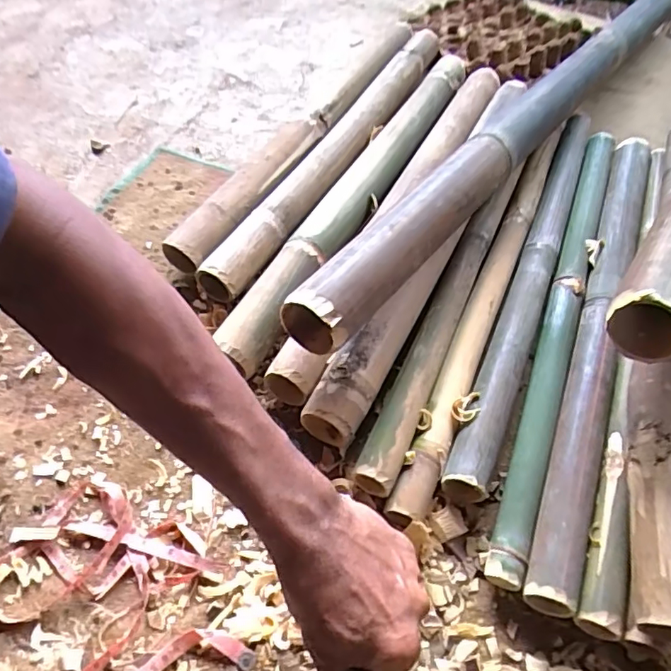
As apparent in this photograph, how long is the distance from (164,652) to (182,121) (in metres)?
0.72

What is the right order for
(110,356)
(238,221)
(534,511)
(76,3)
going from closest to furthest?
(110,356)
(534,511)
(238,221)
(76,3)

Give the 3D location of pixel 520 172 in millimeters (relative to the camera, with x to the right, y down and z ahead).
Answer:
(249, -219, 711)

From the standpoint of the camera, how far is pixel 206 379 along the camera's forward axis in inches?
12.50

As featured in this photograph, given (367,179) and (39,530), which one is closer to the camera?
(39,530)

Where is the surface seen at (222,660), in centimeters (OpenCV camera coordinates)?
(-9.0, 26.0, 42.4)

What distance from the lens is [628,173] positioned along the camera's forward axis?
69.9 centimetres

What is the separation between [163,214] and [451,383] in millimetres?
440

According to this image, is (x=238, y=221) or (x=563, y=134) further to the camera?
(x=563, y=134)

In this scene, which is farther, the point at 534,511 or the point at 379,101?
the point at 379,101

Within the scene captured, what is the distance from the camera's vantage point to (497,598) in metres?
0.45

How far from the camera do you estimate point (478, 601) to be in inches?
17.77

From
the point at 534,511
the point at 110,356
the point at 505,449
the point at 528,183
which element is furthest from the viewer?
the point at 528,183

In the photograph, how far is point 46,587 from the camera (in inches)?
17.70

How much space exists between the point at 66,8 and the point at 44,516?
98.9cm

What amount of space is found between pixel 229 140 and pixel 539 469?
64.0 cm

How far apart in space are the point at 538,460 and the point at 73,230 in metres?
0.42

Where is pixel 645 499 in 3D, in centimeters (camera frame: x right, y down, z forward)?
(25.1, 13.2, 42.8)

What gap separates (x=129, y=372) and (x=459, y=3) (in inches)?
39.08

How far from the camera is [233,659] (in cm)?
42.3

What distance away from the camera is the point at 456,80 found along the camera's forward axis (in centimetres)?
82.5

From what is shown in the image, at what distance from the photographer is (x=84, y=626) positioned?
1.427 ft

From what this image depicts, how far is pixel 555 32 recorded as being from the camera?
3.010 ft
